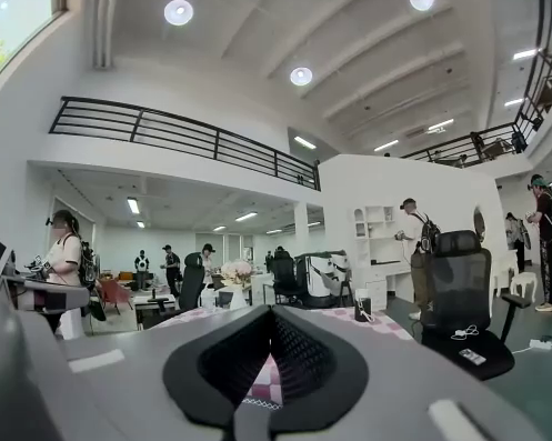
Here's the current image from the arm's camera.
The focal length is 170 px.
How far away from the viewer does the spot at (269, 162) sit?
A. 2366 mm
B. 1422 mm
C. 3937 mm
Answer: C
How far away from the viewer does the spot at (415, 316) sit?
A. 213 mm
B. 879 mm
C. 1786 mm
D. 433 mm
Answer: C
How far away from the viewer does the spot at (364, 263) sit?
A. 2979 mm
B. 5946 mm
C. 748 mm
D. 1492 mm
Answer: A
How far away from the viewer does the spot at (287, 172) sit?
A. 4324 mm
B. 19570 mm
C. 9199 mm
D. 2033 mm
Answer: A
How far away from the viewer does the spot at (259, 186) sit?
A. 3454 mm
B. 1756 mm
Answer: A
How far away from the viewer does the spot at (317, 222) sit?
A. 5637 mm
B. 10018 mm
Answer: A
